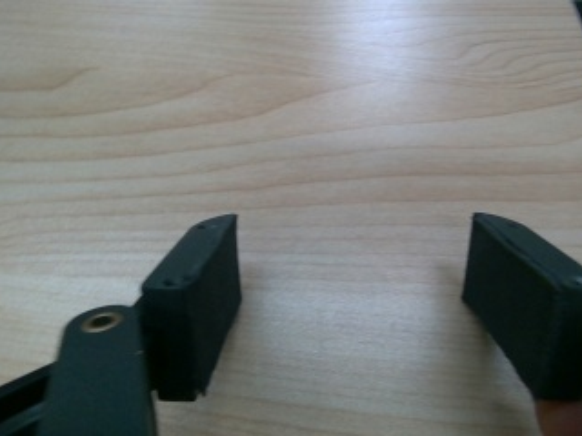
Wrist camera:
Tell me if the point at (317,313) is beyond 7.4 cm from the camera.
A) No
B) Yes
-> B) Yes
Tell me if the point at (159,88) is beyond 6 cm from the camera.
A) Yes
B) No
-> A) Yes
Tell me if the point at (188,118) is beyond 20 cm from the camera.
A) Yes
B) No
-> B) No
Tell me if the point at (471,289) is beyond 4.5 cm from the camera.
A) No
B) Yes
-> B) Yes
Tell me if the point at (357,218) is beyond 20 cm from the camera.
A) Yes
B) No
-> B) No
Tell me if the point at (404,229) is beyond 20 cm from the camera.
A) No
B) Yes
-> A) No
